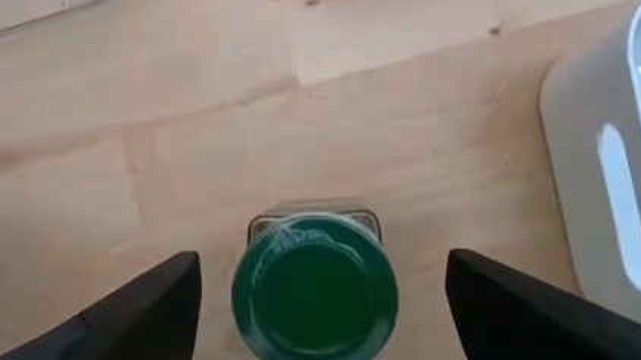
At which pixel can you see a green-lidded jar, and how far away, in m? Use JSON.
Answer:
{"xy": [313, 296], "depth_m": 0.132}

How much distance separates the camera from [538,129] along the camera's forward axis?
239 mm

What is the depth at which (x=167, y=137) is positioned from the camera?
23.9 centimetres

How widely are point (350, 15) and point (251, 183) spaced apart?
0.093m

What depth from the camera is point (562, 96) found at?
209 mm

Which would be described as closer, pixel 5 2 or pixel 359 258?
pixel 359 258

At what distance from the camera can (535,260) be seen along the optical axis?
0.240 m

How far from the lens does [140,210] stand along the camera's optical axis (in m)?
0.239

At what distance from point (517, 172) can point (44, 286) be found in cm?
24.1

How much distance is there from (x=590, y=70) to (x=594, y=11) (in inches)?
2.93

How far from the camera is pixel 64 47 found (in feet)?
0.779

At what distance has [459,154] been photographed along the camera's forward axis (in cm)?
23.9

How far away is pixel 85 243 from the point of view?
24.0 cm

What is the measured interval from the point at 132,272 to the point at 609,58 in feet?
0.715

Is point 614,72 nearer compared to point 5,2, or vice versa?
point 614,72

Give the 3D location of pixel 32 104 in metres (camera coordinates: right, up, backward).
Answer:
(-0.147, 0.039, -0.238)

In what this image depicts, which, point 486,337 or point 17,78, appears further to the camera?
point 17,78

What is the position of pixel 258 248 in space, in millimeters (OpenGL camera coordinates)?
(-17, -19, -134)
